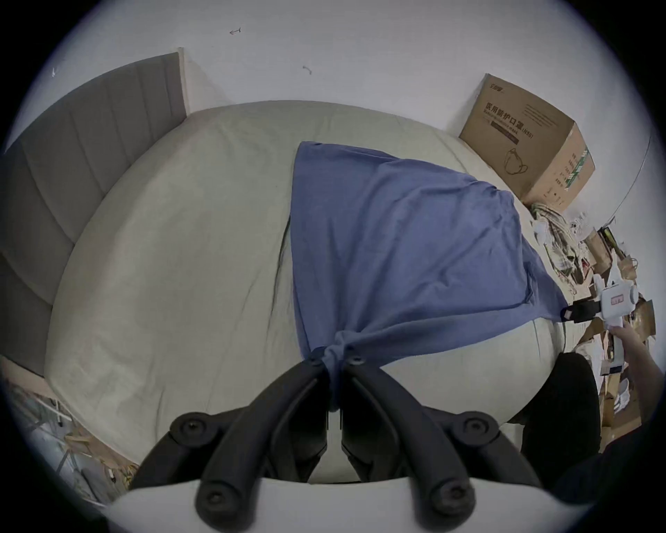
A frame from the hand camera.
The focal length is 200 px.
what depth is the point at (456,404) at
about 17.0 cm
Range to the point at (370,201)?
about 31.4 cm
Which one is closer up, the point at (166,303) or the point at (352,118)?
the point at (166,303)
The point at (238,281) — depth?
about 21.2 cm
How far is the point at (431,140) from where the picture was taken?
about 62.8 cm
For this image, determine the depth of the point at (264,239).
about 24.7 cm
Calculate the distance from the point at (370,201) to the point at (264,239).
about 18.3 cm
